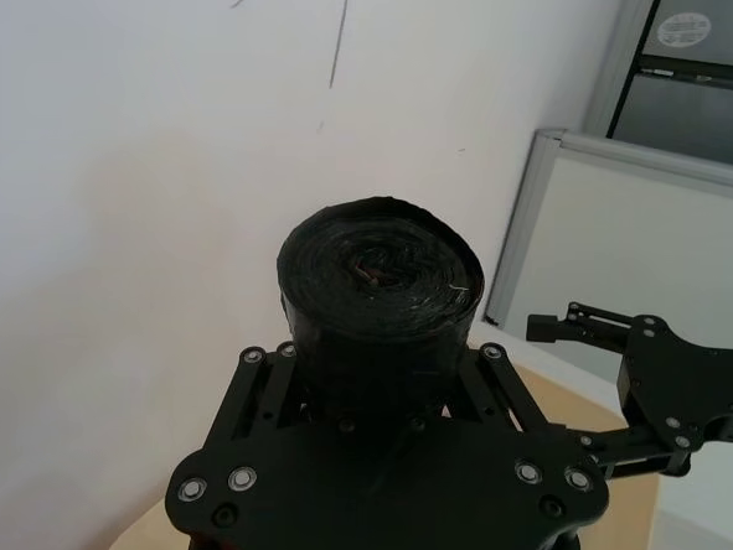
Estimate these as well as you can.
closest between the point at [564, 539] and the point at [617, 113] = The point at [564, 539].
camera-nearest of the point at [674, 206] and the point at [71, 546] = The point at [71, 546].
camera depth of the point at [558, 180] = 28 inches.
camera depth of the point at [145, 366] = 11 inches.
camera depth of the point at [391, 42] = 13 inches.
